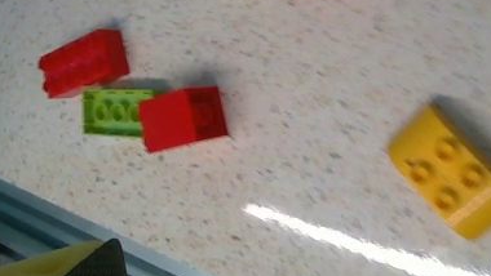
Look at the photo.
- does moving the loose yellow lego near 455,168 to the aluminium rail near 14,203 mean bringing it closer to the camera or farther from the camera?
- Farther.
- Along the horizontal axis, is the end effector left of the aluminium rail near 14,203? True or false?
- False.
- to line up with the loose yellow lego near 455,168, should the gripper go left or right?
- Right.
